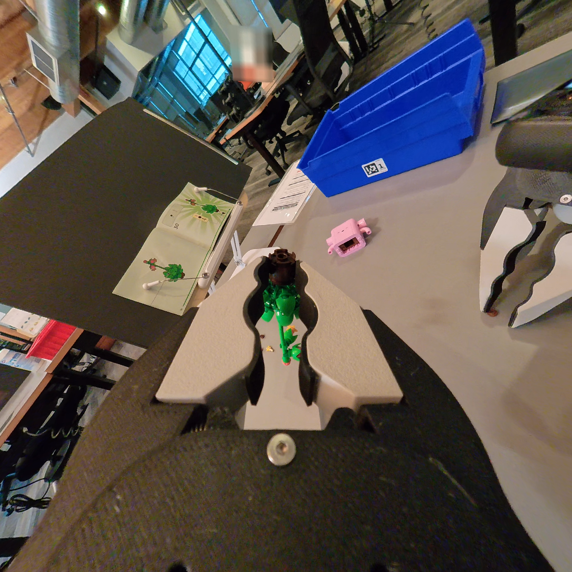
Of the two, pixel [545, 388] and pixel [124, 396], the farther is pixel [545, 388].
Comparing how far pixel [16, 29] and pixel [537, 176] are from the camera, the farther is pixel [16, 29].
In this photo, of pixel [518, 176] and pixel [380, 57], the more distant one is pixel [380, 57].
